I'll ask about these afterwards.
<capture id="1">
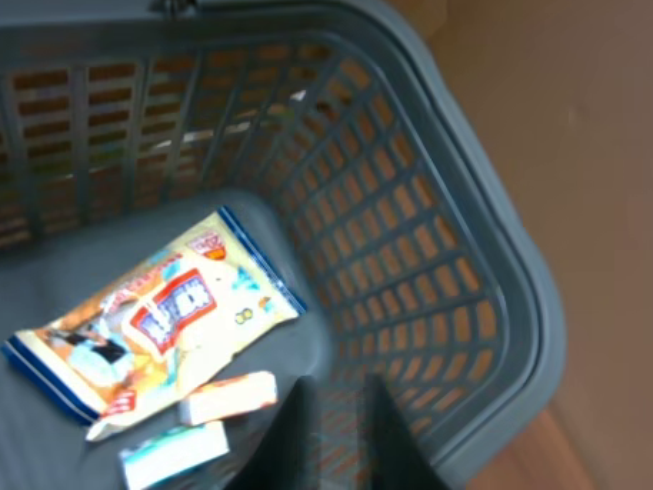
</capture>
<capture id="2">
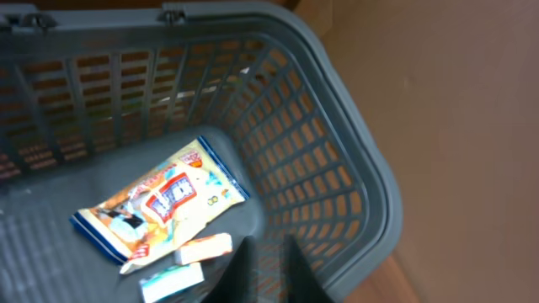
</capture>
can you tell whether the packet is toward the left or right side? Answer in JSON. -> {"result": "left"}
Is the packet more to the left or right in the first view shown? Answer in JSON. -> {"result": "left"}
